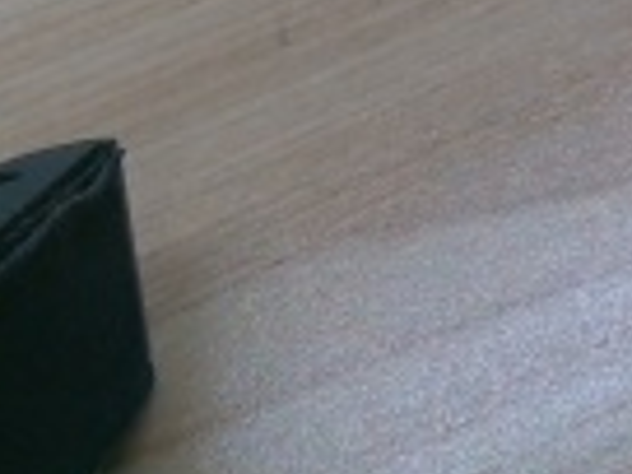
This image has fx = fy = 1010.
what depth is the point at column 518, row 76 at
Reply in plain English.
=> That's 10.9 centimeters.
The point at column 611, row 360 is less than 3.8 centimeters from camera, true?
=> no
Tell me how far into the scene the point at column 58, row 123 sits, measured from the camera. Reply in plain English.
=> I'd estimate 11.7 centimeters.
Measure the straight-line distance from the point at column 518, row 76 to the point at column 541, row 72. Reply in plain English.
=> Best guess: 0.3 centimeters.
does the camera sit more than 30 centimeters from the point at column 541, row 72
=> no
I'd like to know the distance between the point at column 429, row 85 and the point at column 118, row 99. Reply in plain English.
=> Somewhere around 3.4 centimeters.
